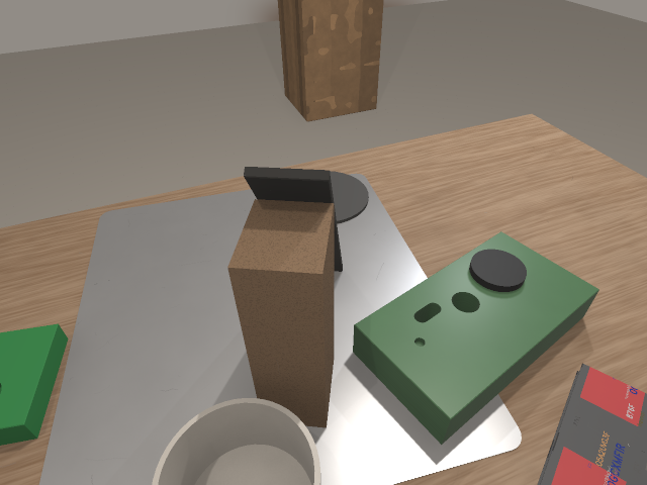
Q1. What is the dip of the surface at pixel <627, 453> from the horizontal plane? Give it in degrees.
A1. 0

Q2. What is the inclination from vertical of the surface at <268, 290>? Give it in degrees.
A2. 0

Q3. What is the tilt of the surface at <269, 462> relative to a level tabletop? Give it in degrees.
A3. 0

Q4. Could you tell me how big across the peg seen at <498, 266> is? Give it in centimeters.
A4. 4

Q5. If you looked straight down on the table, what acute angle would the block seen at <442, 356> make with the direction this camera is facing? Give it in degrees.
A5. 54

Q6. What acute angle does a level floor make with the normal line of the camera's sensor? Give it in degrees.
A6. 41

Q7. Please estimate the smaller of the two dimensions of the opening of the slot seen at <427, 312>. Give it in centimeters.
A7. 1

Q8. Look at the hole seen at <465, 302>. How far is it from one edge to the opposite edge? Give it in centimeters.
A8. 2

